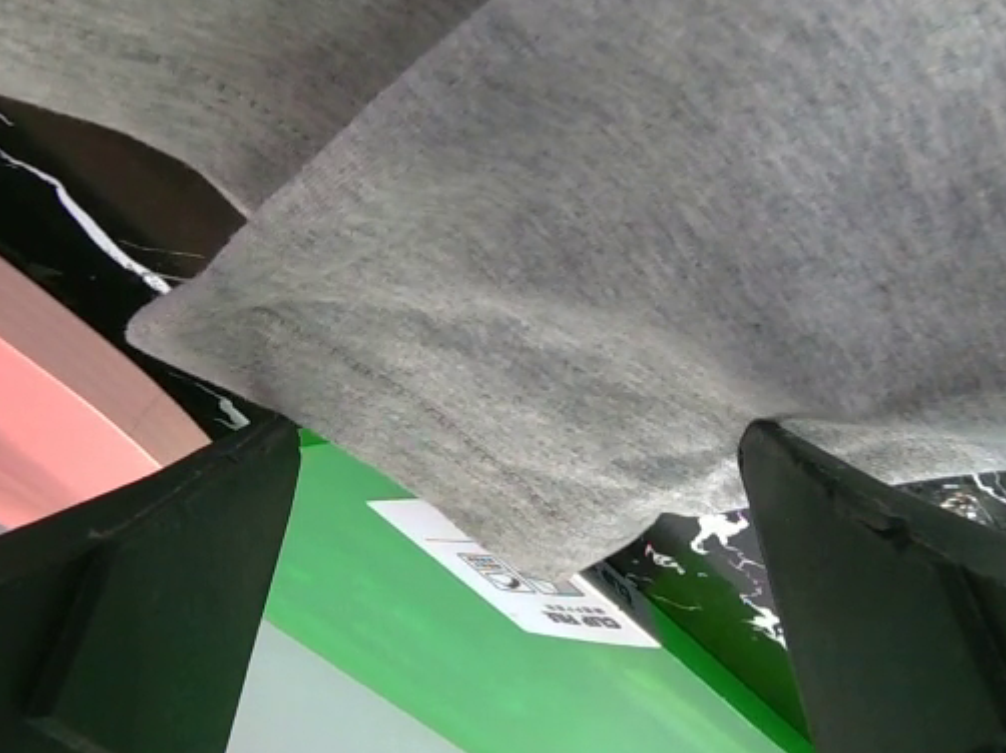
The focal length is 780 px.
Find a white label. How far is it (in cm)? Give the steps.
Location: (570, 611)
Endpoints: (395, 527), (639, 646)
Size in the image = √((639 − 395)² + (646 − 527)²) = 271 px
Real size ≈ 7.4 cm
Distance = focal length × real size / size in the image = 780 × 7.4 / 271 = 21.3 cm
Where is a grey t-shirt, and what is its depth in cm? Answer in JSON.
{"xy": [800, 143], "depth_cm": 9.3}
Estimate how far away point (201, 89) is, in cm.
11.8
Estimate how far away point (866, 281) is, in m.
0.103
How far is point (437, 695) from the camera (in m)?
0.370
